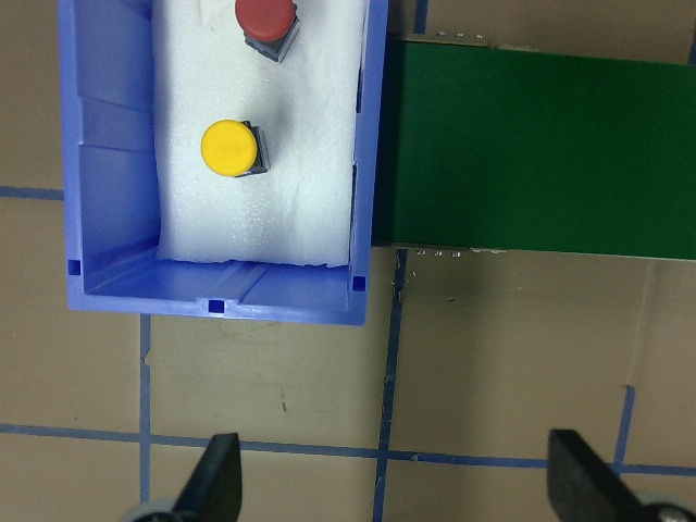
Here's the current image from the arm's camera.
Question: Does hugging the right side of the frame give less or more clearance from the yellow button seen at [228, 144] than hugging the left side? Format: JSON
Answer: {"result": "more"}

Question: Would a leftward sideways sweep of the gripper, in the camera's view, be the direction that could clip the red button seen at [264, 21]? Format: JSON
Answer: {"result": "yes"}

